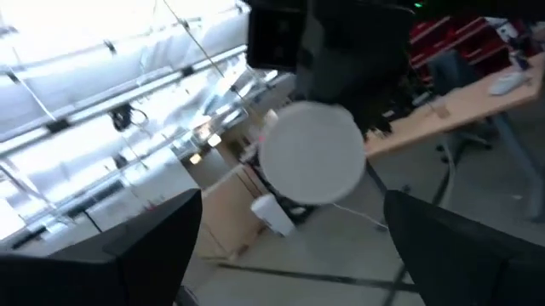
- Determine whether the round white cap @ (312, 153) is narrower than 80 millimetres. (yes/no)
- yes
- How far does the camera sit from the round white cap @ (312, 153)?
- ~11.5 centimetres
